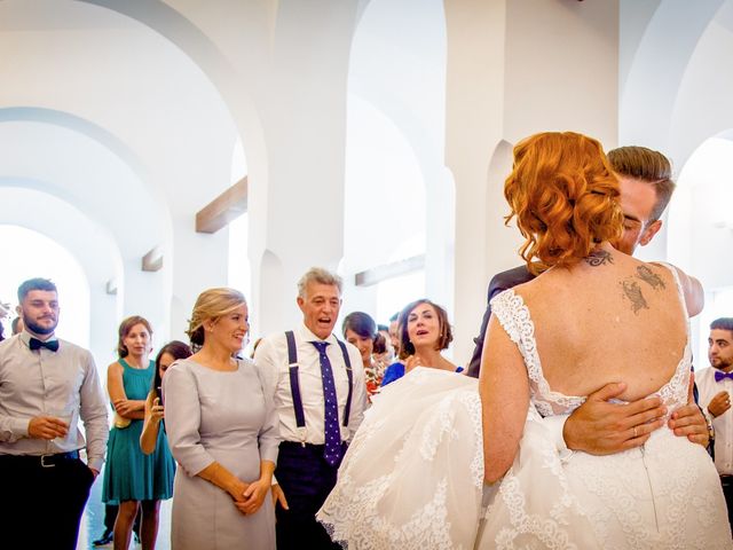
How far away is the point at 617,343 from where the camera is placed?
5.27 feet

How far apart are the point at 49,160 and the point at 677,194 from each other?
1007 centimetres

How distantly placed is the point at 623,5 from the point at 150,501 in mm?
4680

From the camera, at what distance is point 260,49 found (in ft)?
17.0

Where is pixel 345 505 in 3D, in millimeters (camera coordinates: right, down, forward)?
(-50, 540, 1727)

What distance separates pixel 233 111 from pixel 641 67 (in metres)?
2.97

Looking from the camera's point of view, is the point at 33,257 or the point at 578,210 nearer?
the point at 578,210

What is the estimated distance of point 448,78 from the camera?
376 centimetres

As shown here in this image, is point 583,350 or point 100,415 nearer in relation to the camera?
point 583,350

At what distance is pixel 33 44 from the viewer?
24.1ft

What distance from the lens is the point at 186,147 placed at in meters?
8.36

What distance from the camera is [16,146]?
10227 mm

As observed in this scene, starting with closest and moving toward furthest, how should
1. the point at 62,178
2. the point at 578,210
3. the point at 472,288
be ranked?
1. the point at 578,210
2. the point at 472,288
3. the point at 62,178

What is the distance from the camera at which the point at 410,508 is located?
5.25 ft

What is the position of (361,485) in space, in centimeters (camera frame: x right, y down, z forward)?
(-1, 49, 171)

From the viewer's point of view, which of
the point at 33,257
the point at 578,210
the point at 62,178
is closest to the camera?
the point at 578,210

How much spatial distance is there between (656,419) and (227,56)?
421 centimetres

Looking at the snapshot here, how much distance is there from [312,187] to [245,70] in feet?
3.04

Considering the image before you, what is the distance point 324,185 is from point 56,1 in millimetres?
3675

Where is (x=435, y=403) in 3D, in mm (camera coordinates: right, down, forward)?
(163, 302, 1730)

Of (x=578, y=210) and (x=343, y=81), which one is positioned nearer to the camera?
(x=578, y=210)

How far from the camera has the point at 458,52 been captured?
147 inches

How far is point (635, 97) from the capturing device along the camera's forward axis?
545cm
